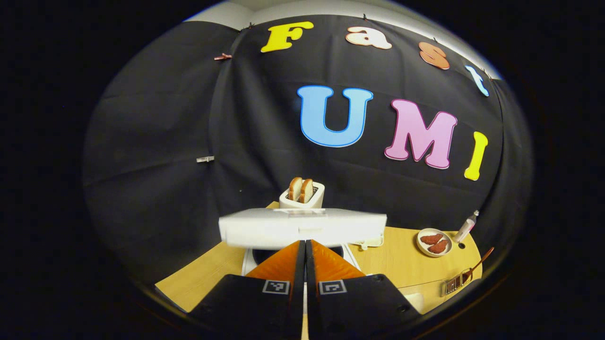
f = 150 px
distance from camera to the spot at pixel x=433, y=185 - 52.6 centimeters
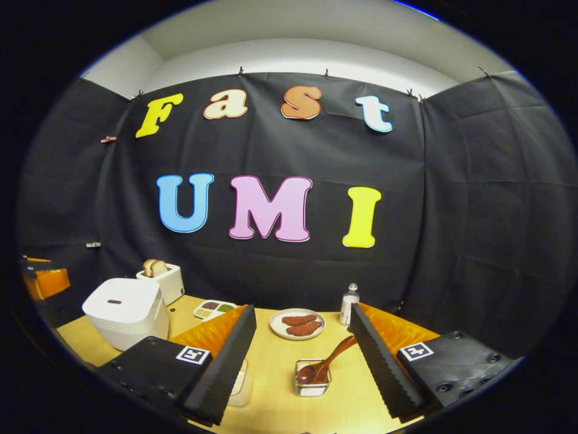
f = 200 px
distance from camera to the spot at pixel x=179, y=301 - 67.7 centimeters
